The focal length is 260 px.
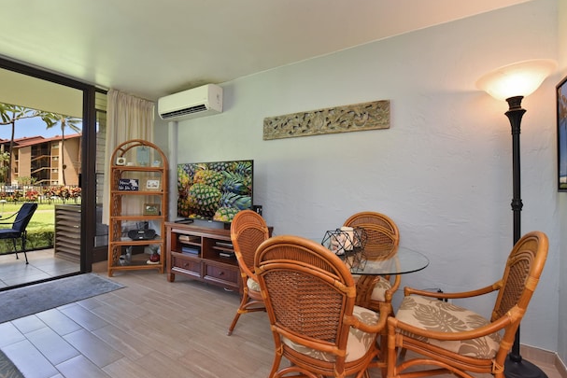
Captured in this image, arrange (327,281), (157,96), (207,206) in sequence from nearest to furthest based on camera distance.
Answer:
(327,281) → (207,206) → (157,96)

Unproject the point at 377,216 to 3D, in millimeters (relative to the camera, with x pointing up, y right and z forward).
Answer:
(-234, 813, 2277)

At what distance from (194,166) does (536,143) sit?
3231 mm

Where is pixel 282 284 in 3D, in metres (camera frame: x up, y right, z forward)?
(-0.41, 0.00, 1.14)

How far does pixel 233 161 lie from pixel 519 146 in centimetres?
248

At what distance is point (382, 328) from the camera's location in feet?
3.97

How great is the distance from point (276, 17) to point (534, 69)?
1737mm

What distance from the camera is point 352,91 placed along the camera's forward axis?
2488mm

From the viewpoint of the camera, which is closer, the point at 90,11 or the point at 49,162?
the point at 90,11

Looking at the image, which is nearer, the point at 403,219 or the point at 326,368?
the point at 326,368

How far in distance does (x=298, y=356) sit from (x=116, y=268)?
3049 mm

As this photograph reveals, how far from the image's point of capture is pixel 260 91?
3064mm

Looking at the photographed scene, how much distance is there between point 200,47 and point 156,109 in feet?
6.53

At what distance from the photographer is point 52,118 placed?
164 inches

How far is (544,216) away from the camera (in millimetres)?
1784

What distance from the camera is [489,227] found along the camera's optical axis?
193cm

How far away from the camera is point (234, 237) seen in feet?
6.25

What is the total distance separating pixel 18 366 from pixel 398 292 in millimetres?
2755

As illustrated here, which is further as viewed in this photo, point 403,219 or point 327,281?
point 403,219

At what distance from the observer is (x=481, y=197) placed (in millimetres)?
1958

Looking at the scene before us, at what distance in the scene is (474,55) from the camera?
201 cm

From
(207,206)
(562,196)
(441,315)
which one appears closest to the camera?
(441,315)

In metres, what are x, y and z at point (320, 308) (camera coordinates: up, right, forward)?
(-0.49, 0.15, 1.07)
